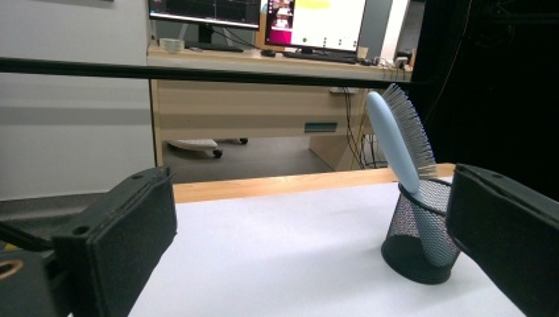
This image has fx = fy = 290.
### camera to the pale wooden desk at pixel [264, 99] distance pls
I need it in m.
1.503 m.

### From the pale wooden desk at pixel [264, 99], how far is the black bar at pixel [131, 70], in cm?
68.8 cm.

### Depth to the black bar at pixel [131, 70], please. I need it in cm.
95.6 cm.

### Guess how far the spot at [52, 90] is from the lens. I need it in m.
1.143 m.

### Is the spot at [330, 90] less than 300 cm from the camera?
Yep.

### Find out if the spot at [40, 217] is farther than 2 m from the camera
Nope.

